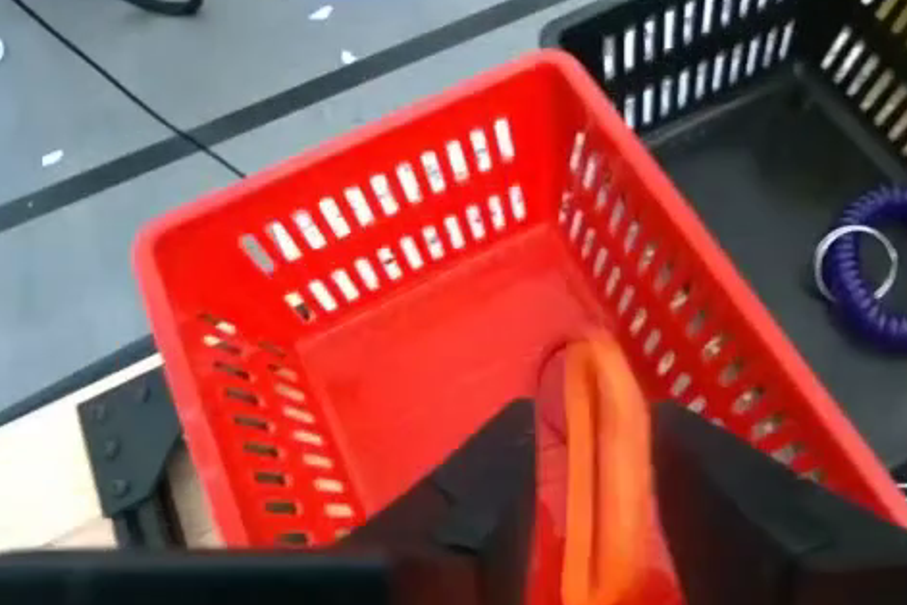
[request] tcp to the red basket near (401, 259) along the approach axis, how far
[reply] 8.5 centimetres
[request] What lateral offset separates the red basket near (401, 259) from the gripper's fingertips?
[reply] 5.2 centimetres to the left
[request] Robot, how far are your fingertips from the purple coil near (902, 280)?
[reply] 13.5 centimetres
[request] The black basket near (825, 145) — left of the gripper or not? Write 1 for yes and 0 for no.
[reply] 0
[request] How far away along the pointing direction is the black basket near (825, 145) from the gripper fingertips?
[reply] 12.1 centimetres
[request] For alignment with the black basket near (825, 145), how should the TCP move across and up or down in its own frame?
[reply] 8.5 centimetres to the right / 4.0 centimetres up
